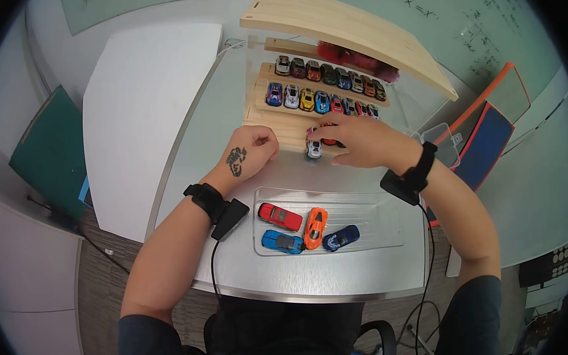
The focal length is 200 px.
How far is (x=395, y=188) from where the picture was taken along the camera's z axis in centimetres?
28.2

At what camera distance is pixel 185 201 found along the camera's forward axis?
0.267 metres

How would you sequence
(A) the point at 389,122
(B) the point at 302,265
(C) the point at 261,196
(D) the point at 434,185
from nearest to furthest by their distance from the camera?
(D) the point at 434,185 < (B) the point at 302,265 < (C) the point at 261,196 < (A) the point at 389,122

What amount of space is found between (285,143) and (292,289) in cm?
27.4

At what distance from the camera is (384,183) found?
29.6 centimetres

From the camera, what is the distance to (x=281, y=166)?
1.266ft

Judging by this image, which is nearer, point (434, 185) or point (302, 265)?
point (434, 185)

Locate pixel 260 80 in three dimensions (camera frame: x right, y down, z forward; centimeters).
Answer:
(-5.5, -23.8, 45.4)

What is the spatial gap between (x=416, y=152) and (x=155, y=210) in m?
0.422

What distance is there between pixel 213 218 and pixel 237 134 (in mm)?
136

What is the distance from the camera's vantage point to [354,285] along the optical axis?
31.8cm

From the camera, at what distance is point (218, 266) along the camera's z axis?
0.968ft

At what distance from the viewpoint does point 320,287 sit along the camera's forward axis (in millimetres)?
306

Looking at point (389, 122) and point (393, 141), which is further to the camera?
point (389, 122)

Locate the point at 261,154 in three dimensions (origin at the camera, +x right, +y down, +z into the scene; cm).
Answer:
(-3.4, -3.4, 30.5)

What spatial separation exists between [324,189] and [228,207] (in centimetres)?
18.3

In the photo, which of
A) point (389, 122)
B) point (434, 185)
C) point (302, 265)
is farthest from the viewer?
point (389, 122)

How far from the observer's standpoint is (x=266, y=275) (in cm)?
29.9

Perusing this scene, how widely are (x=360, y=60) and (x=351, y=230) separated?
0.342m

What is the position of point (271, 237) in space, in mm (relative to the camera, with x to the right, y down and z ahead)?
(-19, 96, 314)

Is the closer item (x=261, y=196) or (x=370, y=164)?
(x=370, y=164)

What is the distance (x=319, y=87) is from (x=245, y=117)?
6.79 inches

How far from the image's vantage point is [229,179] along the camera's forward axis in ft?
0.975
